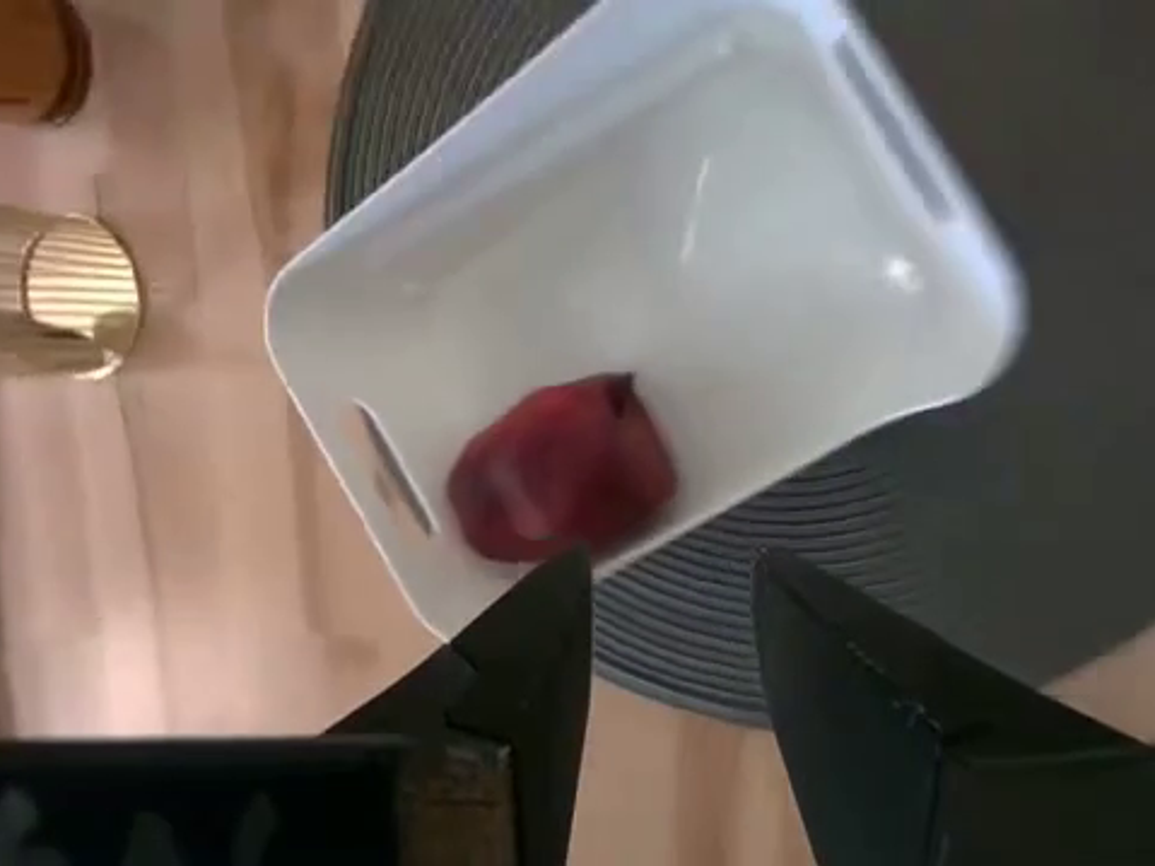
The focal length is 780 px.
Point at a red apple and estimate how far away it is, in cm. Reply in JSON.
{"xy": [560, 481], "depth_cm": 25.0}
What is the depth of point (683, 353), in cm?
29.3
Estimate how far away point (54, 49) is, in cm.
34.5
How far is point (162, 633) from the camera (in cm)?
39.9
